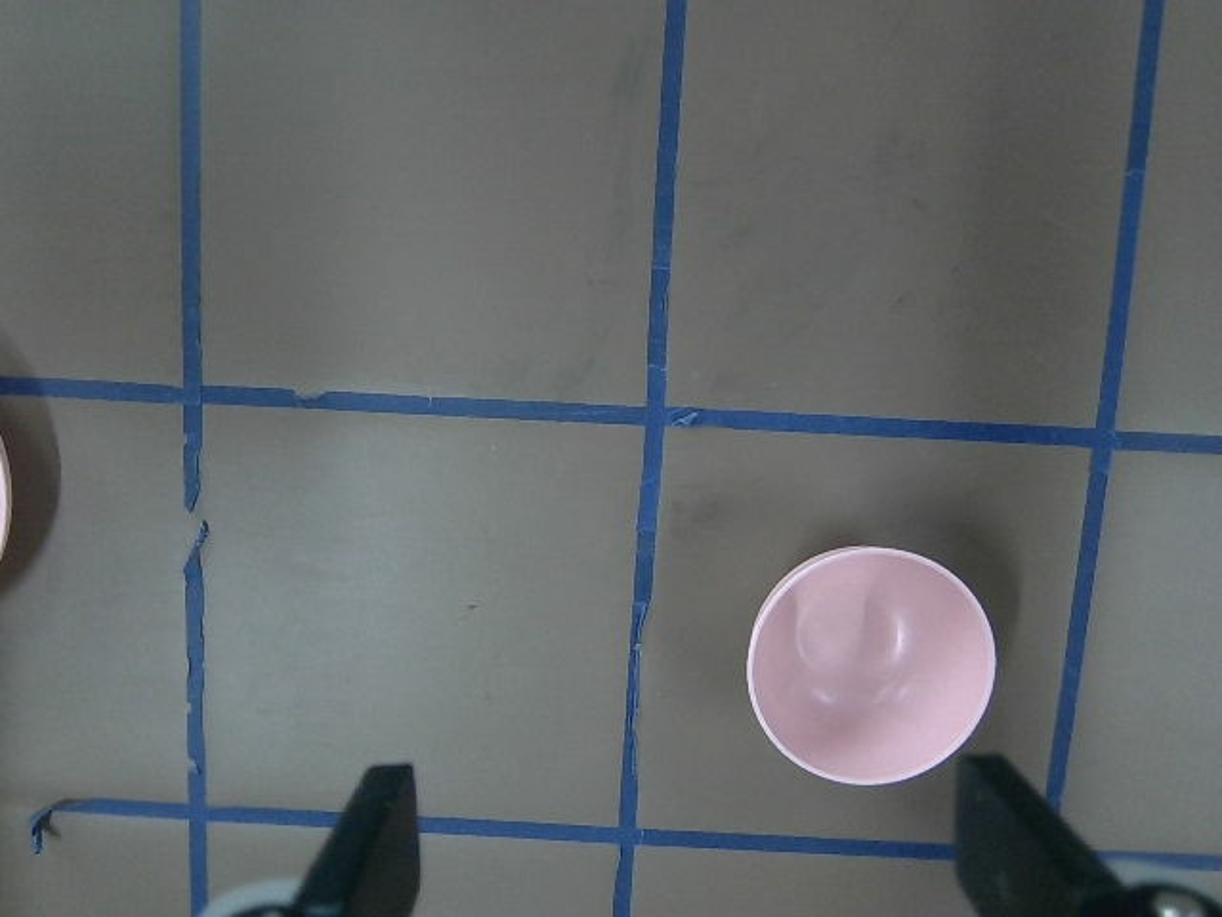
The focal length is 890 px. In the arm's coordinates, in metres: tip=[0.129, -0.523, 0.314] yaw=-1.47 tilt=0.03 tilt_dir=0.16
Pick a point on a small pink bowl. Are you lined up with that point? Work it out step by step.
Small pink bowl: pixel (871, 660)
Spot straight below the gripper: (644, 524)
Gap right in the image ≈ 0.122 m
Gap up in the image ≈ -0.078 m
Image right, in the arm's axes = (cos(yaw), sin(yaw)) = (cos(-1.47), sin(-1.47)) = (0.101, -0.995)
Image up, in the arm's axes = (-sin(yaw), cos(yaw)) = (0.995, 0.101)
Move = gap right · image right + gap up · image up = 0.122 · (0.101, -0.995) + (-0.078) · (0.995, 0.101) = (-0.065, -0.129) m
Goal = tip + move = (0.129, -0.523) + (-0.065, -0.129) = (0.064, -0.652) m
Length of the move = √((-0.065)² + (-0.129)²) = 0.144 m
Lined up (within 0.02 m)? 0.144 ≥ 0.02, so no
